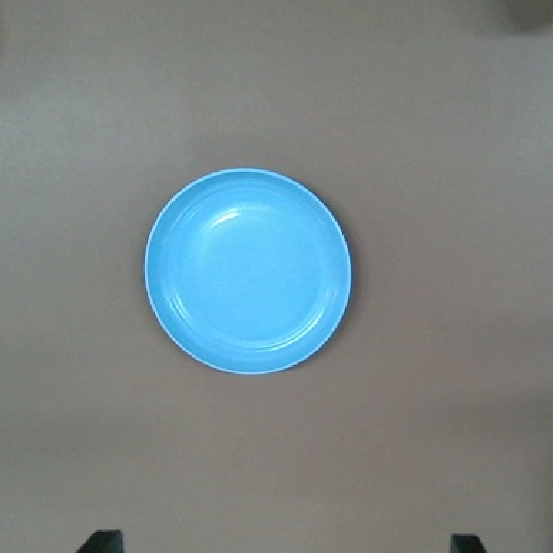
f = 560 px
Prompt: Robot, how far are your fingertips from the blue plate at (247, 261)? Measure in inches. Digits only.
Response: 16.4

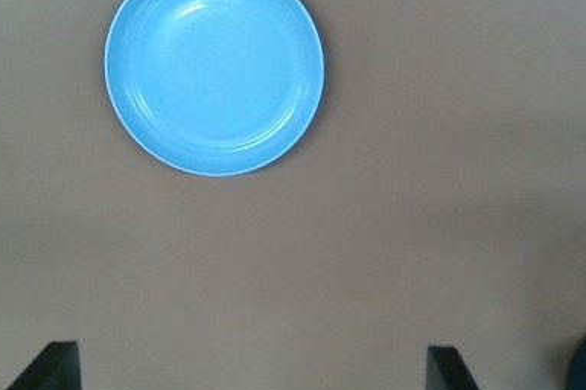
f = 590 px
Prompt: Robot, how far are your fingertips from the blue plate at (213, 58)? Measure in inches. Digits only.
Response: 16.4

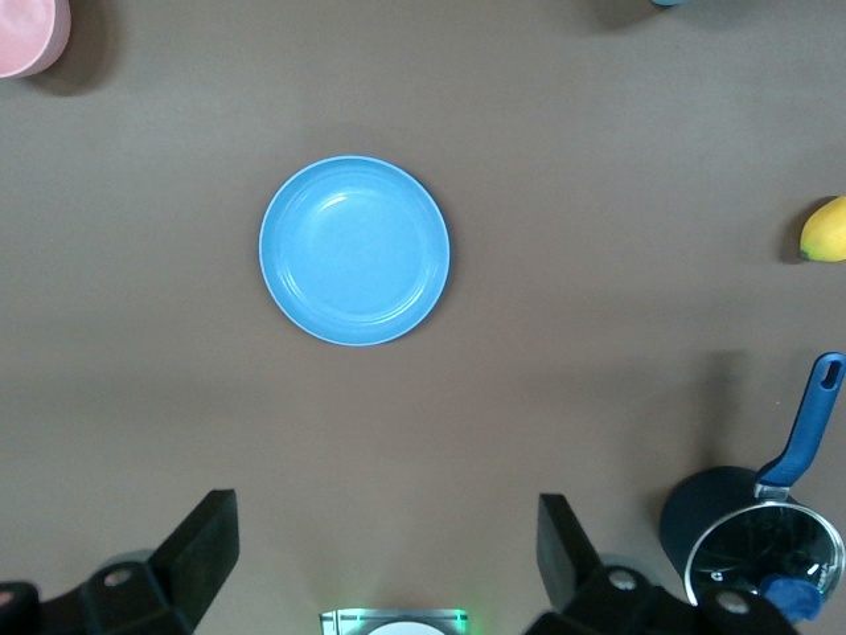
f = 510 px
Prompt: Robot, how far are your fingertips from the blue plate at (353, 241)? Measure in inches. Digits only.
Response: 16.4

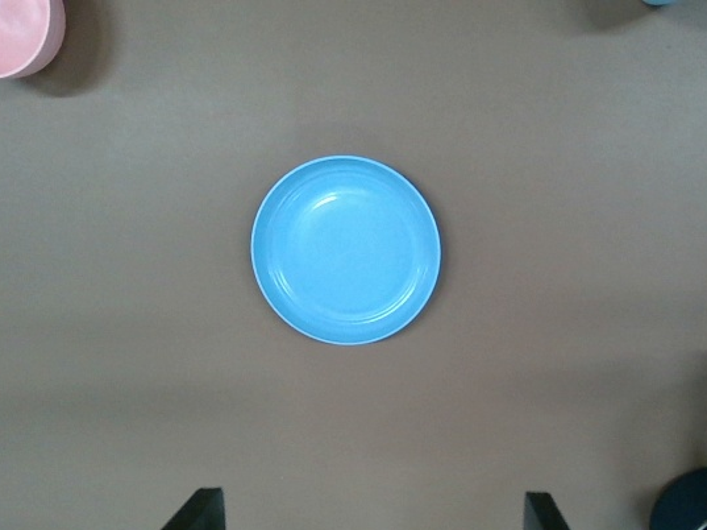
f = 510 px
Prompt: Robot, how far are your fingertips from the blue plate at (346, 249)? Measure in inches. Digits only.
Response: 16.3

